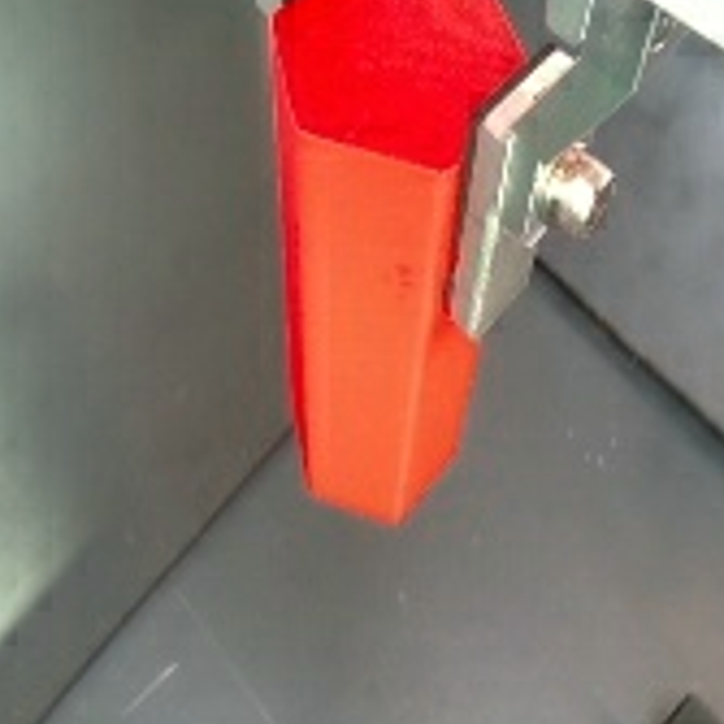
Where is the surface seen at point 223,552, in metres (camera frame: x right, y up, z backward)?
(-0.071, -0.073, -0.348)

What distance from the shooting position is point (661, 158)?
382mm

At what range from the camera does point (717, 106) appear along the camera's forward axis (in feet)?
1.197

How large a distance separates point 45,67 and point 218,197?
0.087m

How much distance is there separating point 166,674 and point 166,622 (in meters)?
0.018

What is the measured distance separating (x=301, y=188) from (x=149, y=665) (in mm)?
257

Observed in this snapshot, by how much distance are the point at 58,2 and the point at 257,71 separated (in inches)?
3.68

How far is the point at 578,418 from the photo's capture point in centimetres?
39.0

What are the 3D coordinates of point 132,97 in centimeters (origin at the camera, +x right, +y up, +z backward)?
(-10.1, 8.7, -29.3)

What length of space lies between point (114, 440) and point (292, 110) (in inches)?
8.79

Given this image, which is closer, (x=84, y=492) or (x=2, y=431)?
(x=2, y=431)

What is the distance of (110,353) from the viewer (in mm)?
304

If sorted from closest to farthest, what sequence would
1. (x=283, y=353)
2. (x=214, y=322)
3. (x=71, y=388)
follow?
(x=71, y=388)
(x=214, y=322)
(x=283, y=353)

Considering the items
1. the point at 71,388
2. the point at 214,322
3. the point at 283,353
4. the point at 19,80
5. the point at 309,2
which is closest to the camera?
the point at 309,2

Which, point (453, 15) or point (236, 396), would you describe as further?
point (236, 396)

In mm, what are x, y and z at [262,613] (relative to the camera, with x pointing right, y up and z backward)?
(-49, -93, -338)

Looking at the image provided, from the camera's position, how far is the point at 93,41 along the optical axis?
0.279 m

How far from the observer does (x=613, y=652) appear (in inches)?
13.50

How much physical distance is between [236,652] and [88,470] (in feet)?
0.316

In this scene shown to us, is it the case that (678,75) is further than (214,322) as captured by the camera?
Yes

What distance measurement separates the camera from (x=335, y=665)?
33.1cm

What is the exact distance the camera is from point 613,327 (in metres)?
0.405

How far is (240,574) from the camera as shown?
1.129 ft
